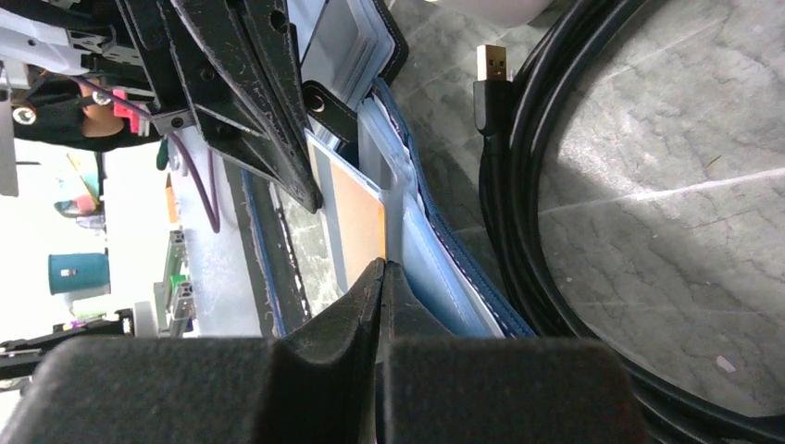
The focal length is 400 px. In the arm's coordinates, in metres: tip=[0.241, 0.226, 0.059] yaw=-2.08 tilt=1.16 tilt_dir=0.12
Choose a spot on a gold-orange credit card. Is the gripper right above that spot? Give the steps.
Gold-orange credit card: pixel (359, 217)
Spot straight below the gripper: (478, 259)
Offset right in the picture ≈ -0.004 m
Offset up in the picture ≈ 0.020 m
Picture right, in the arm's axes = (cos(yaw), sin(yaw)) = (cos(-2.08), sin(-2.08)) = (-0.487, -0.873)
Picture up, in the arm's axes = (-sin(yaw), cos(yaw)) = (0.873, -0.487)
Move = offset right × picture right + offset up × picture up = -0.004 × (-0.487, -0.873) + 0.020 × (0.873, -0.487) = (0.019, -0.006) m
Target = tip + move = (0.241, 0.226) + (0.019, -0.006) = (0.260, 0.220) m
Length of the move = √(0.019² + (-0.006)²) = 0.01992 m
Lined up (within 0.02 m)? 0.01992 < 0.02, so yes
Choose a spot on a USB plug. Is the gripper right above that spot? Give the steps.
USB plug: pixel (491, 60)
Spot straight below the gripper: (478, 259)
Offset right in the picture ≈ 0.025 m
Offset up in the picture ≈ 0.076 m
Picture right, in the arm's axes = (cos(yaw), sin(yaw)) = (cos(-2.08), sin(-2.08)) = (-0.487, -0.873)
Picture up, in the arm's axes = (-sin(yaw), cos(yaw)) = (0.873, -0.487)
Move = offset right × picture right + offset up × picture up = 0.025 × (-0.487, -0.873) + 0.076 × (0.873, -0.487) = (0.054, -0.059) m
Target = tip + move = (0.241, 0.226) + (0.054, -0.059) = (0.295, 0.167) m
Length of the move = √(0.054² + (-0.059)²) = 0.080 m
Lined up (within 0.02 m)? 0.080 ≥ 0.02, so no
